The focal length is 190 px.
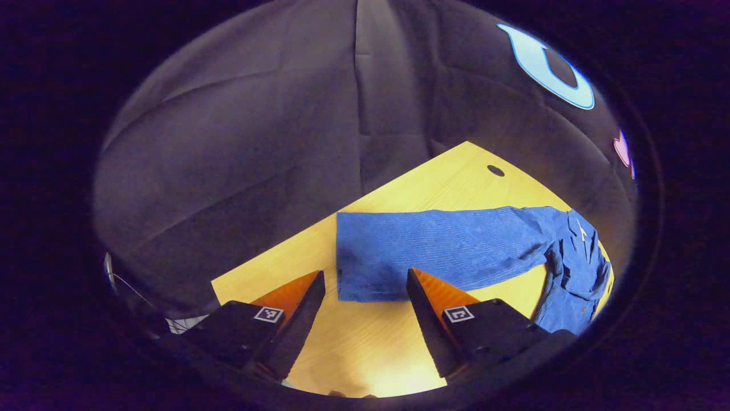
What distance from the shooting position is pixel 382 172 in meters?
0.57
